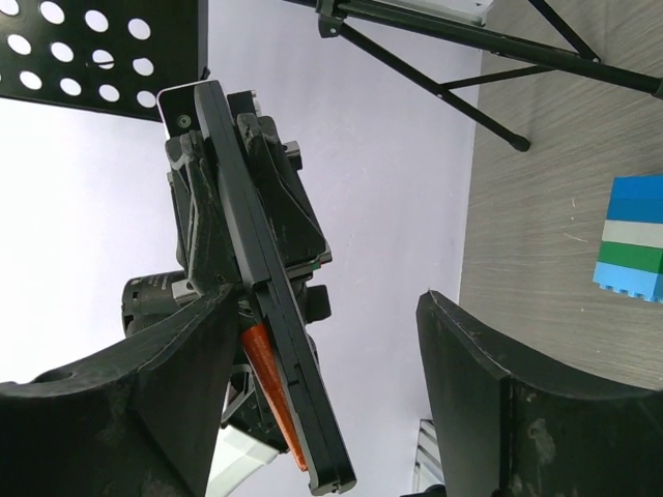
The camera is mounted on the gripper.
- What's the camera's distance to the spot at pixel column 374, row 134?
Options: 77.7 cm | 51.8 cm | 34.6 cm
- 77.7 cm
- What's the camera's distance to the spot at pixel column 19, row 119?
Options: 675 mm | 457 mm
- 675 mm
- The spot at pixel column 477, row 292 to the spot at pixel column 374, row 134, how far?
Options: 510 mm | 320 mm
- 320 mm
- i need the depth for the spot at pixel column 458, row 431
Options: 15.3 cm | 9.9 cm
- 9.9 cm
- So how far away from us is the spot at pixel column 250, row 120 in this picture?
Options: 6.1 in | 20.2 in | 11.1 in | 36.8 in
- 6.1 in
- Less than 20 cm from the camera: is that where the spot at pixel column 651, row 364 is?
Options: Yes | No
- No
